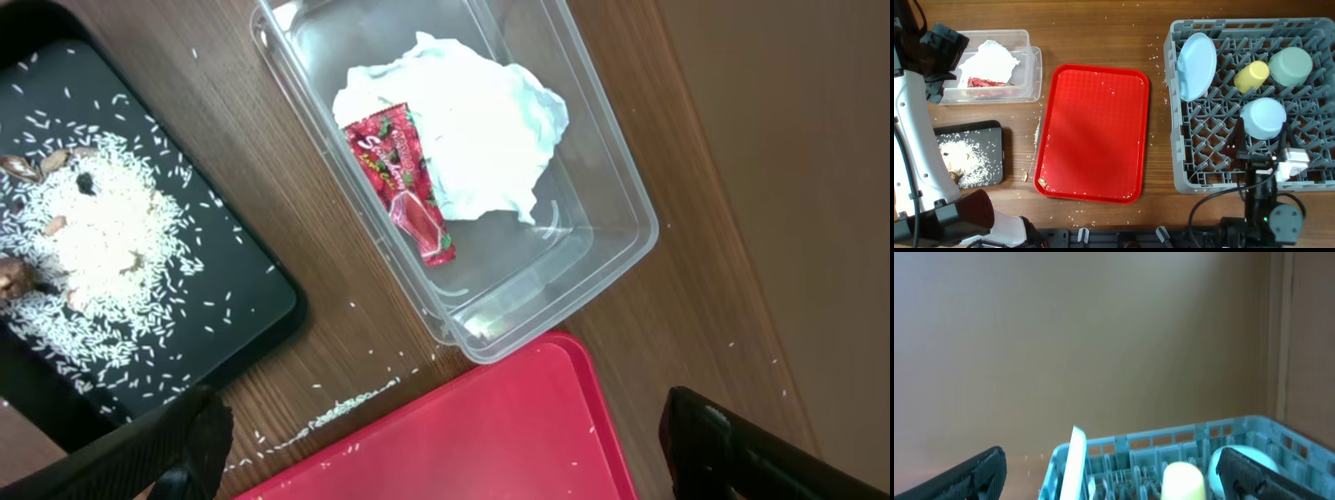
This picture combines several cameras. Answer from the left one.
**Question:** Looking at the image, does the crumpled white paper napkin at x=480, y=132 sit to the right of the end effector?
a) Yes
b) No
**Answer:** a

**Question:** Along the approach direction, how far must the gripper still advance to reach the crumpled white paper napkin at x=480, y=132?
a) 68.2cm
b) 32.7cm
**Answer:** b

